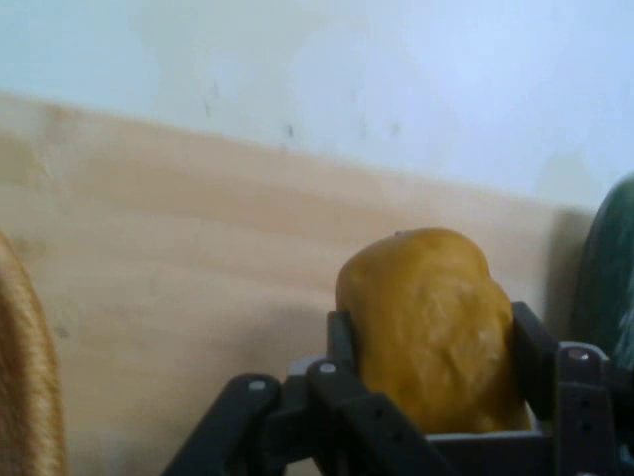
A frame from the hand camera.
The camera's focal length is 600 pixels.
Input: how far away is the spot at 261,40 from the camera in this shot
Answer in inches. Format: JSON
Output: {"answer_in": 13.8}
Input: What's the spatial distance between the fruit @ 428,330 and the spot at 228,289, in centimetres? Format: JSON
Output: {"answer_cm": 14.2}
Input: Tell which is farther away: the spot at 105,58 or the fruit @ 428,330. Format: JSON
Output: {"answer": "spot at 105,58"}
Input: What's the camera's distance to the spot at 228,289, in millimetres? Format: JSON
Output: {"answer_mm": 284}
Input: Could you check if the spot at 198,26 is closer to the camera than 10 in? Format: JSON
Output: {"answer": false}
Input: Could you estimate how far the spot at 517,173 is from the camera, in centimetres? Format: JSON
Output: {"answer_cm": 34.5}
